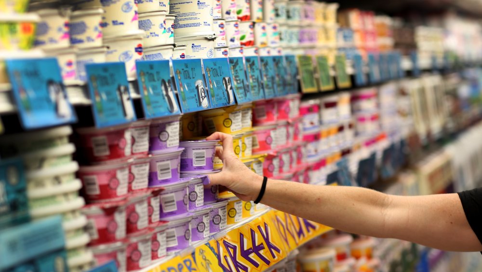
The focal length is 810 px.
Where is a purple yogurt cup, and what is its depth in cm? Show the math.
Pixel: (164, 167)
Edges: (152, 186), (178, 148)
Size in the image = √((178 - 152)² + (186 - 148)²) = 46 px
Physical size ≈ 9.2 cm
Depth = focal length × physical size / size in the image = 810 × 9.2 / 46 = 162.0 cm
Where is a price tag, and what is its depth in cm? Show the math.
Pixel: (39, 93)
Edges: (21, 59), (57, 124)
Size in the image = √((57 - 21)² + (124 - 59)²) = 74 px
Physical size ≈ 11.9 cm
Depth = focal length × physical size / size in the image = 810 × 11.9 / 74 = 130.3 cm
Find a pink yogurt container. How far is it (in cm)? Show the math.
Pixel: (105, 143)
Edges: (80, 144), (130, 142)
Size in the image = √((130 - 80)² + (144 - 142)²) = 50 px
Physical size ≈ 9.2 cm
Depth = focal length × physical size / size in the image = 810 × 9.2 / 50 = 149.0 cm
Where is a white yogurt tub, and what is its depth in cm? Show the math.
Pixel: (125, 50)
Edges: (121, 32), (131, 79)
Size in the image = √((131 - 121)² + (79 - 32)²) = 48 px
Physical size ≈ 9.4 cm
Depth = focal length × physical size / size in the image = 810 × 9.4 / 48 = 158.6 cm
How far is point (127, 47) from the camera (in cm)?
155.7
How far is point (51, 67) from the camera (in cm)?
130.9
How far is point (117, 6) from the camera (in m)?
1.549
